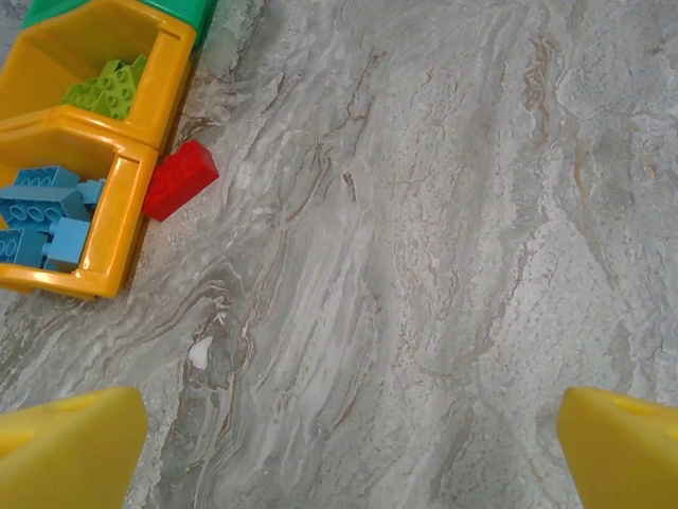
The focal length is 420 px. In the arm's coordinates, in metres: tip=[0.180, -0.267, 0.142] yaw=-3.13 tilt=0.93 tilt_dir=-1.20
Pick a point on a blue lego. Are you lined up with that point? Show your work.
Blue lego: pixel (19, 244)
Spot straight below the gripper: (464, 421)
Error right in the image ≈ -0.313 m
Error up in the image ≈ 0.128 m
Image right, in the arm's axes = (cos(yaw), sin(yaw)) = (cos(-3.13), sin(-3.13)) = (-1.000, -0.012)
Image up, in the arm's axes = (-sin(yaw), cos(yaw)) = (0.012, -1.000)
Move = error right * image right + error up * image up = -0.313 * (-1.000, -0.012) + 0.128 * (0.012, -1.000) = (0.315, -0.124) m
Goal = tip + move = (0.180, -0.267) + (0.315, -0.124) = (0.495, -0.391) m
Distance to move = sqrt(0.315^2 + (-0.124)^2) = 0.339 m
Lined up (within 0.02 m)? 0.339 >= 0.02, so no
